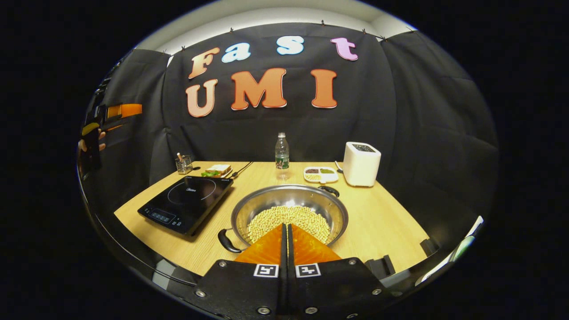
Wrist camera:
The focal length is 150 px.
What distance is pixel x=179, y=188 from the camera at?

Around 16.6 in

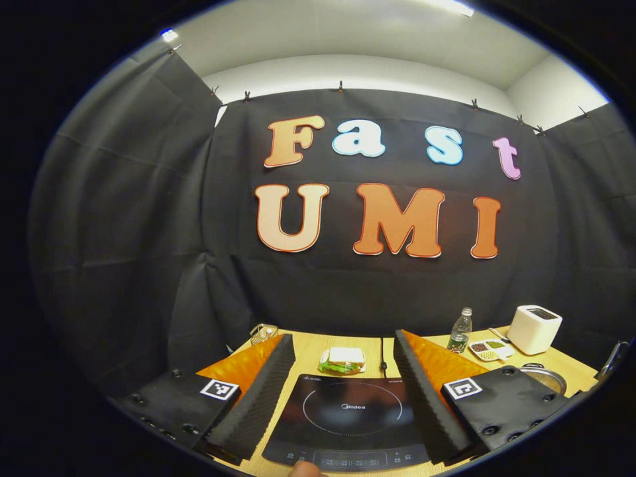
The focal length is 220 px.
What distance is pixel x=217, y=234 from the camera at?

Around 33.8 in

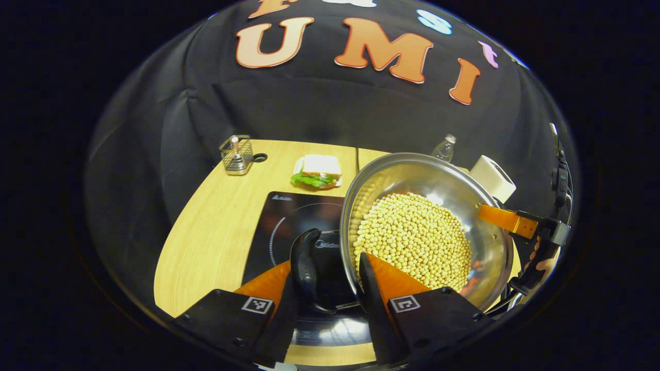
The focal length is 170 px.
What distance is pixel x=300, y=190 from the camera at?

Around 15.5 in

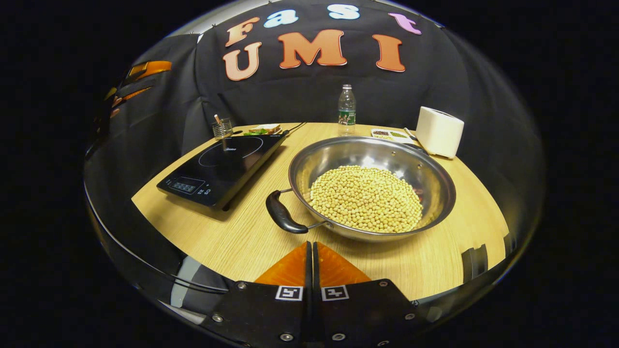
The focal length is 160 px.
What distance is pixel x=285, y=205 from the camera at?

Around 10.7 in

